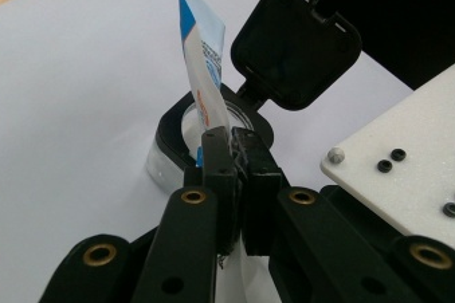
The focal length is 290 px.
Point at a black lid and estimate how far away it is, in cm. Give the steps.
Location: (297, 47)
Edges: (249, 15), (333, 82)
Size in pixels = √((333 − 249)² + (82 − 15)²) = 107 px
True size ≈ 7.4 cm
Distance = focal length × true size ÷ size in pixels = 290 × 7.4 ÷ 107 = 20.1 cm
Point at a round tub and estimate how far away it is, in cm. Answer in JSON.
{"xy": [175, 153], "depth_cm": 19.7}
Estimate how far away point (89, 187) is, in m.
0.250
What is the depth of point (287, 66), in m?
0.207
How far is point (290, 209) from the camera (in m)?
0.069
